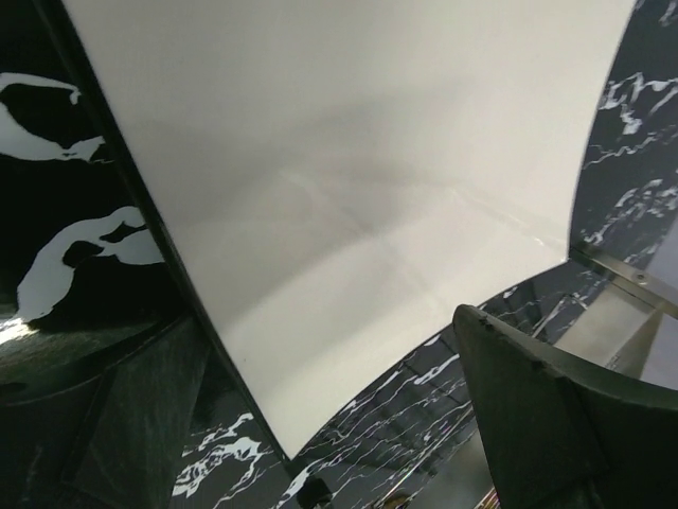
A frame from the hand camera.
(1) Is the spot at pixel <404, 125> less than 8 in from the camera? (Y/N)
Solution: Y.
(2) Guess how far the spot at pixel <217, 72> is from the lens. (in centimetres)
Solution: Roughly 10.9 cm.
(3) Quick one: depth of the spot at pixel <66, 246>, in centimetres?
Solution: Roughly 11.2 cm.
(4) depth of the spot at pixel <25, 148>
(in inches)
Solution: Roughly 3.8 in.
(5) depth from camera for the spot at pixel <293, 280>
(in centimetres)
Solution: Roughly 15.9 cm.
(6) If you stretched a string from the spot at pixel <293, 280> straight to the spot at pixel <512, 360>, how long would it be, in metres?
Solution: Roughly 0.086 m.
